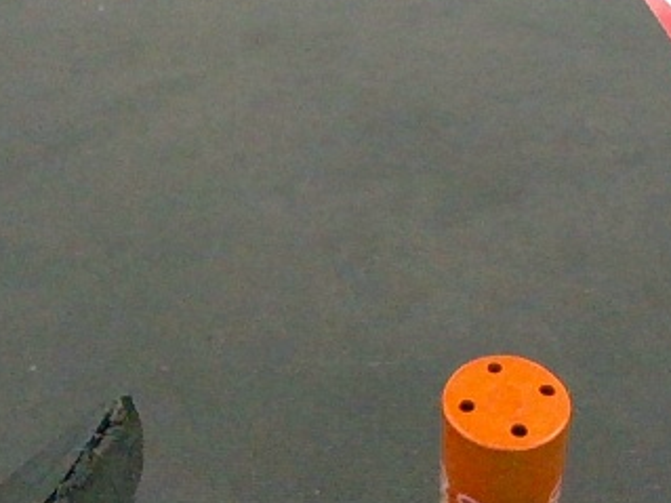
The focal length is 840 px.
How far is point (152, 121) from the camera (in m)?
0.693
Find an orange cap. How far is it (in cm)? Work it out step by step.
Pixel: (505, 474)
Endpoints: (443, 474), (563, 476)
Span in pixels = sqrt((563 - 443)**2 + (476 - 474)**2) = 120 px
True span ~ 4.1 cm
Depth = focal length * true span / span in pixels = 840 * 4.1 / 120 = 28.7 cm
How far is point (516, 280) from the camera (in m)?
0.486
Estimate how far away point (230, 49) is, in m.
0.852
